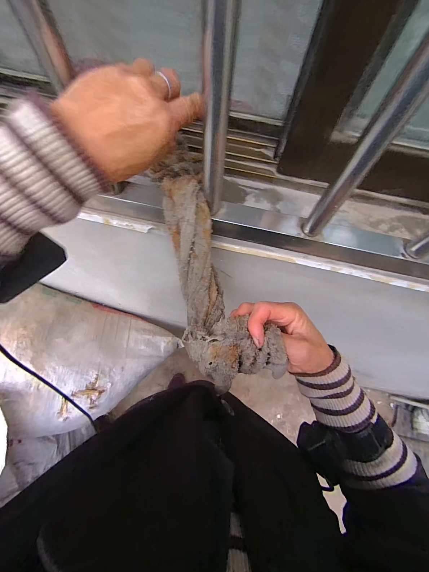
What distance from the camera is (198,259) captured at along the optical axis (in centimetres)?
27.5

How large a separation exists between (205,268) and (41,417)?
0.581 m

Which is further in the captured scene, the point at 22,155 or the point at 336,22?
the point at 336,22

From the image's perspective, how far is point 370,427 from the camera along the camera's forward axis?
0.257 meters

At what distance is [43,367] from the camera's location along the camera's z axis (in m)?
0.537

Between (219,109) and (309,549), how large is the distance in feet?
1.698

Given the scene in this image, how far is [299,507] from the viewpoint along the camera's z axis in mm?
340

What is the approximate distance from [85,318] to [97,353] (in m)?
0.109

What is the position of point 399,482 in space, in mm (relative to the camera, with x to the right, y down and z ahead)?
(198, 210, 244)

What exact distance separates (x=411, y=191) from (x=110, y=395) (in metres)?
0.781

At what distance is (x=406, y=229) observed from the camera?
0.314 m

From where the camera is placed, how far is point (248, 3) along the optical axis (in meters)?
0.338

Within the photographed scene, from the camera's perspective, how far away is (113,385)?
2.052 ft

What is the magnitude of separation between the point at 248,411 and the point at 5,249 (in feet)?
1.547

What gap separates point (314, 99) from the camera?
0.750 feet

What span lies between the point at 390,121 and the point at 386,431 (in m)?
0.312

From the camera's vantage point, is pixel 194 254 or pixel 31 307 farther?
pixel 31 307

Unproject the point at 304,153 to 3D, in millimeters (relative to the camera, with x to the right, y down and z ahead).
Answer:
(109, -161, 276)

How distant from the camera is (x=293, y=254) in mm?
296

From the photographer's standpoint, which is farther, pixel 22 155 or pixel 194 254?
pixel 194 254

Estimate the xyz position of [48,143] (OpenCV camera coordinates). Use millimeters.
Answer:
(-96, -82, 131)

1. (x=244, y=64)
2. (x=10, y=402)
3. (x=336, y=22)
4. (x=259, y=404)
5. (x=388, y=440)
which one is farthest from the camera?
(x=259, y=404)

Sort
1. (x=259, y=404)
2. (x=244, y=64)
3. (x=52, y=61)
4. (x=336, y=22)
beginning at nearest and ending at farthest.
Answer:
1. (x=52, y=61)
2. (x=336, y=22)
3. (x=244, y=64)
4. (x=259, y=404)
